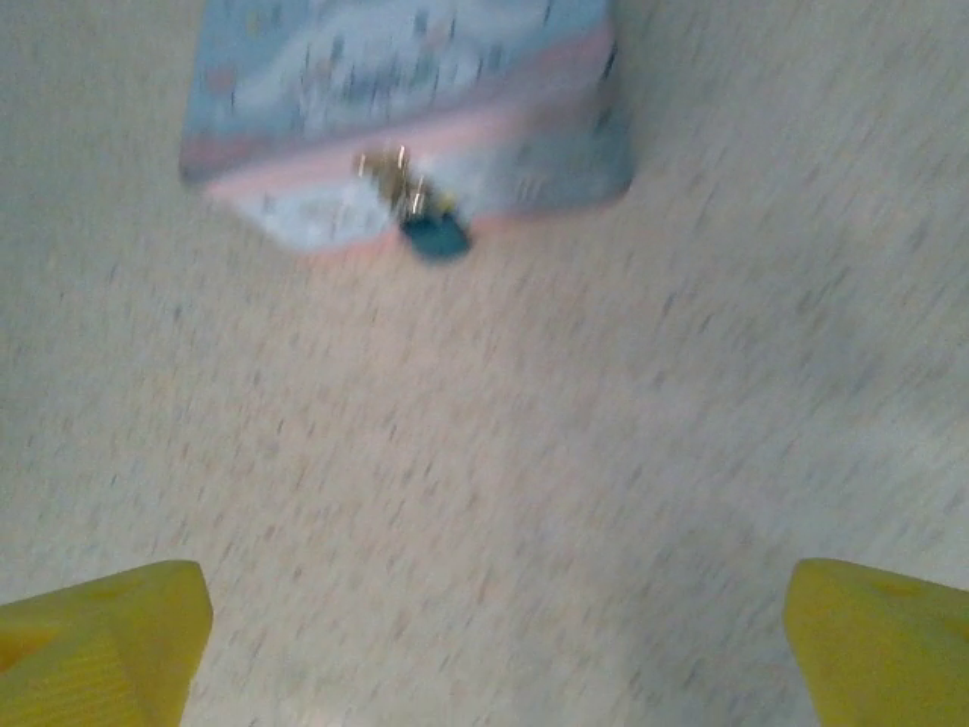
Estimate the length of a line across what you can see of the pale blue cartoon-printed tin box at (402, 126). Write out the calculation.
Real span ≈ 17.6 cm
Opposite edges: (185, 126), (626, 126)
Span in pixels = 626 - 185 = 441 px
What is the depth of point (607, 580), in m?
0.21
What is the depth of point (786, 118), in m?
0.24
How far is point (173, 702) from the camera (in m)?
0.09
